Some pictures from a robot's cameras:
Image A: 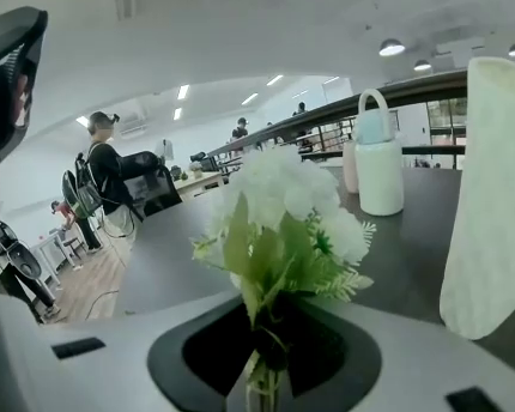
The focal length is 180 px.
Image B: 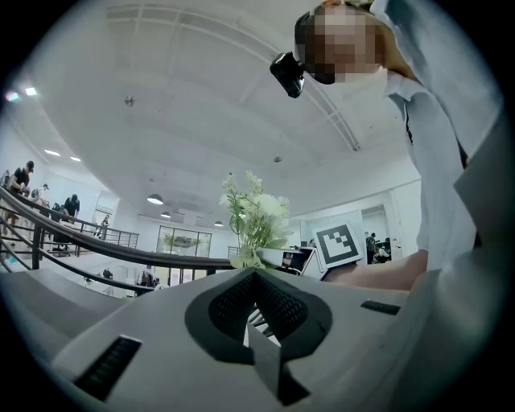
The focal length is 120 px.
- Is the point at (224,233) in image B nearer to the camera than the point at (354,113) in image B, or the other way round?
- the point at (354,113) in image B
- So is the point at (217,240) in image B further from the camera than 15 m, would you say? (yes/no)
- no
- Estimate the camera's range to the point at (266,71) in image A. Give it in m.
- approx. 2.94 m
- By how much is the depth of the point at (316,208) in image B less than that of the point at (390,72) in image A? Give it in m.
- 0.93 m
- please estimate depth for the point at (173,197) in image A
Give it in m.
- approx. 1.46 m
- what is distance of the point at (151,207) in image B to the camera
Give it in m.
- approx. 5.48 m
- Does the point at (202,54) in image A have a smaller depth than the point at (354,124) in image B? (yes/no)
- no
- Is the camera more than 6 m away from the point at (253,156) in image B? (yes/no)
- no
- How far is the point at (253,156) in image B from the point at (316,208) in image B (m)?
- approx. 2.47 m
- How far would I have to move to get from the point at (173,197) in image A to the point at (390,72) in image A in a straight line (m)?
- approx. 7.47 m
